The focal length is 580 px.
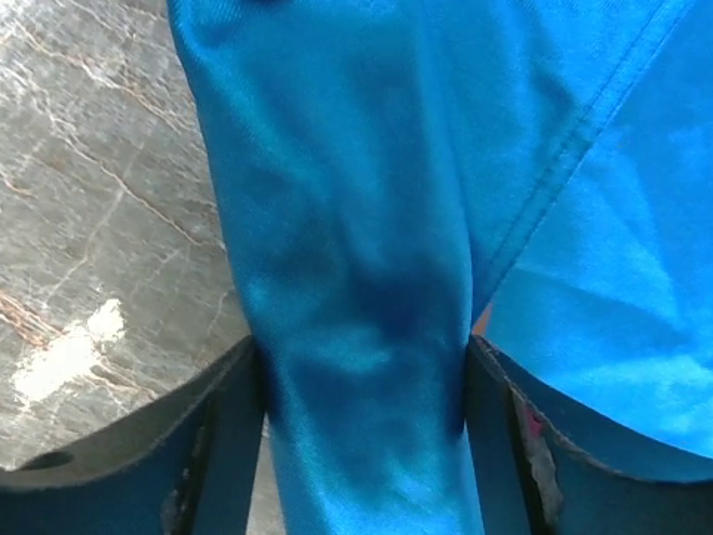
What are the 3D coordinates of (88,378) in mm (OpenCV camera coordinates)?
(-66, 28, 145)

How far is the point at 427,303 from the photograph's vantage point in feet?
0.437

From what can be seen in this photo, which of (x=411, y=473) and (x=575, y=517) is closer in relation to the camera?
(x=575, y=517)

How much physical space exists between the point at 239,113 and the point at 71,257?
54 mm

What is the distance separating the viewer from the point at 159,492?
0.071 metres

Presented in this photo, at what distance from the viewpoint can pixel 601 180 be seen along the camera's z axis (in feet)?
0.508

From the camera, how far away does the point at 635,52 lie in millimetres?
143

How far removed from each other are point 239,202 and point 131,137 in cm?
3.0

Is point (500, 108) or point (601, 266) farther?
point (601, 266)

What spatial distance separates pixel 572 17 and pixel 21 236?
0.137 meters

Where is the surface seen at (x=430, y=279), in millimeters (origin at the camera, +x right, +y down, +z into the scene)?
(17, 3, 132)

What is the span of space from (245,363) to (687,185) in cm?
13.3

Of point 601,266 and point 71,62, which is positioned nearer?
point 71,62

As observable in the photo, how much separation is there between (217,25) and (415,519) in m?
0.122

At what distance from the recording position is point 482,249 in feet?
0.495

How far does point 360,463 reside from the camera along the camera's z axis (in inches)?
5.47

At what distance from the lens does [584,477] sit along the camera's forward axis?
62 millimetres

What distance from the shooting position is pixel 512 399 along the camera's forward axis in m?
0.098

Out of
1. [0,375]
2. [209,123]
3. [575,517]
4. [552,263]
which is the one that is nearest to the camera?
[575,517]

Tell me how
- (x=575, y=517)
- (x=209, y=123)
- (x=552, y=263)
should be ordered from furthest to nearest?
1. (x=552, y=263)
2. (x=209, y=123)
3. (x=575, y=517)

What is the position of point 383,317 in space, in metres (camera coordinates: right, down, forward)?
(0.006, 0.012, 0.134)

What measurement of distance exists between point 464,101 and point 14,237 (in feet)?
0.353

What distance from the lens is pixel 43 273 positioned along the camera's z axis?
0.439 ft
